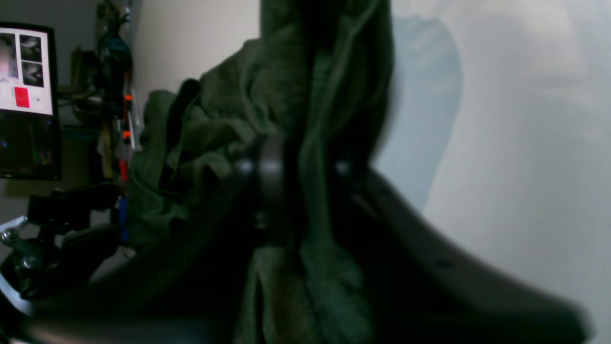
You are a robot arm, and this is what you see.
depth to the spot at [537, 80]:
2.9 in.
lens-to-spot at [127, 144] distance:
29.4 in.
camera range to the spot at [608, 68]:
2.5 in.
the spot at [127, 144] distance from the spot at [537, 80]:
35.1 in.
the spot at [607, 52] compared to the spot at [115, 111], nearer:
The spot at [607, 52].
